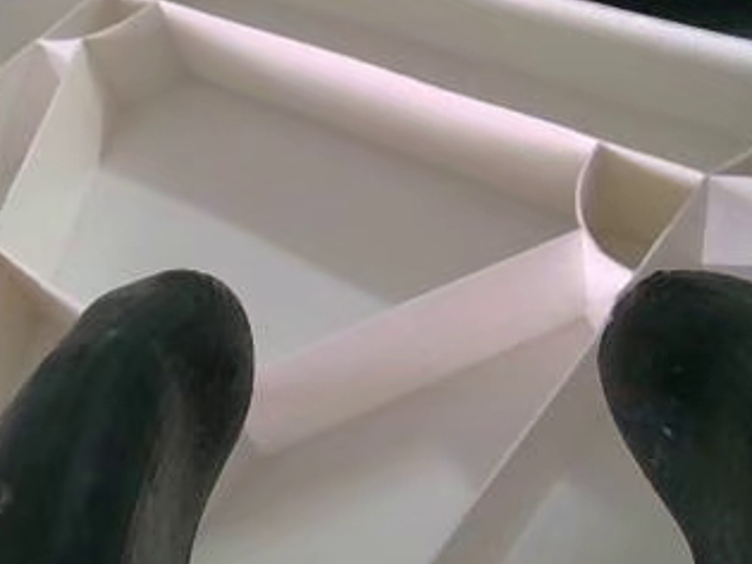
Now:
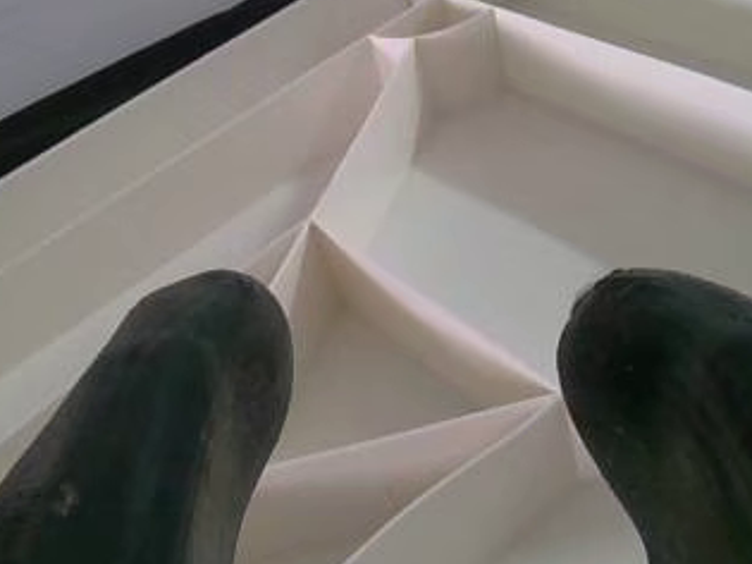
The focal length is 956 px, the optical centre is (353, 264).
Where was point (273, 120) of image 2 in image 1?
out of view
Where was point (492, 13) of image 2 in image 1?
[157, 5]
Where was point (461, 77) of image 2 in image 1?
[137, 72]
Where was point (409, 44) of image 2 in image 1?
[78, 45]
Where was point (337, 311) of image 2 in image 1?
[36, 325]
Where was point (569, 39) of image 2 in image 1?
[229, 28]
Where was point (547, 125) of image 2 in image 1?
[223, 111]
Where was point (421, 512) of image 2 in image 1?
hidden
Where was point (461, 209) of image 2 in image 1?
[149, 205]
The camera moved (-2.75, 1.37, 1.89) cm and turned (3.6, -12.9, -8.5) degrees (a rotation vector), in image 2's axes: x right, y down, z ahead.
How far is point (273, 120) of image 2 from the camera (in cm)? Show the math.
Match in image 1: out of view, so can't triangulate
Estimated depth ≈ 33.5 cm
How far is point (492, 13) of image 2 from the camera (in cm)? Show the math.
Match in image 1: (157, 5)
Lens distortion: small
Without the rotation = (157, 5) rotated by (-3.6, 12.9, 8.5) degrees = (410, 63)
Parallax in x = 410 - 492 = -82 px
Pixels from centre = 410 - 353 = 57 px
Depth = (focal length · move right - pixels from centre · move ahead) / parallax = (956 · (-2.75) - 57 · 1.89) / (-82) = (-2629 - 107.73) / (-82) = -2736.73 / (-82) = 33.4 cm
